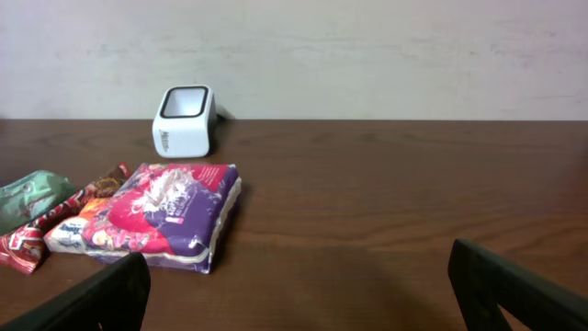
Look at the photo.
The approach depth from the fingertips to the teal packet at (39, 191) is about 0.229 meters.
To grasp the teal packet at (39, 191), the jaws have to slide left.
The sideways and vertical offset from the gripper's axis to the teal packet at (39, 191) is 0.298 meters left and 0.102 meters down.
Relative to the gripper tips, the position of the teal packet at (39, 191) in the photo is higher.
